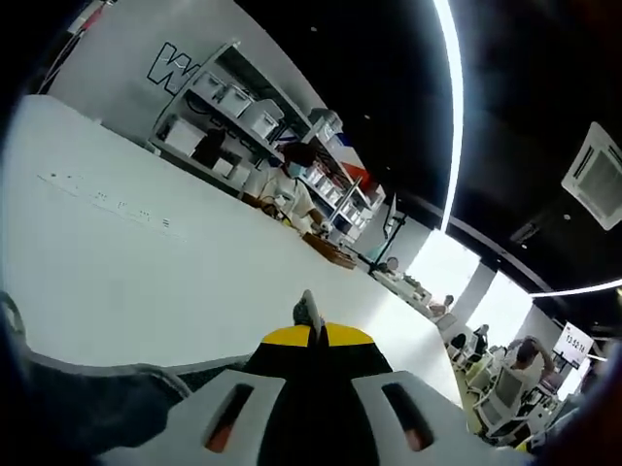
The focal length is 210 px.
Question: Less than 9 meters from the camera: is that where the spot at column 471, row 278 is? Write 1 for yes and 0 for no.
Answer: 1

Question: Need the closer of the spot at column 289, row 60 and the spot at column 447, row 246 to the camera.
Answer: The spot at column 289, row 60

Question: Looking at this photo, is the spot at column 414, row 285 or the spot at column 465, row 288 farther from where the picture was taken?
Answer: The spot at column 465, row 288

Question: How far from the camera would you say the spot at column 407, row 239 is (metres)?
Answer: Roughly 5.42 meters

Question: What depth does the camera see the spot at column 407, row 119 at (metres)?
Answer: Roughly 2.48 meters

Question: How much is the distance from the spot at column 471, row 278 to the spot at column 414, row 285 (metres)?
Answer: Roughly 2.95 meters

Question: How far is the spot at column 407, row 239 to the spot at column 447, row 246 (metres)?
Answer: Roughly 1.24 meters

